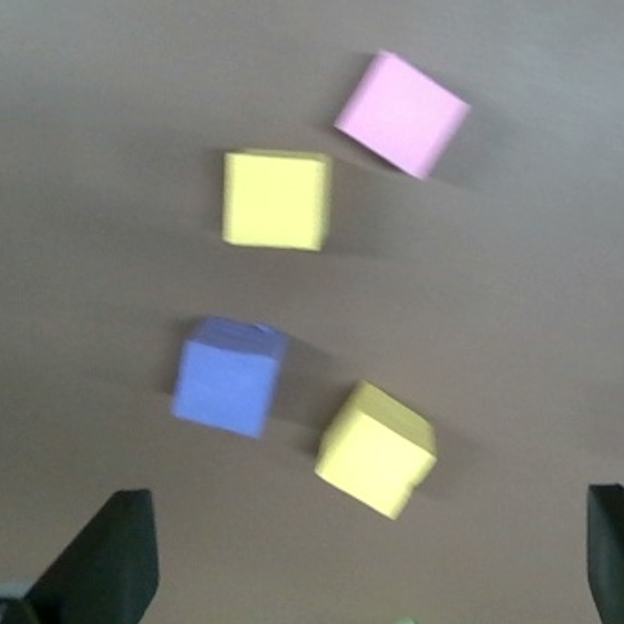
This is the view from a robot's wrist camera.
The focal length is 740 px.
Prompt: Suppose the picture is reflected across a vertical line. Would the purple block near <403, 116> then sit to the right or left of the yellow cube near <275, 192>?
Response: Left.

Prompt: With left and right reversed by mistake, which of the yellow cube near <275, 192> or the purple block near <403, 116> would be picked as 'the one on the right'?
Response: The yellow cube.

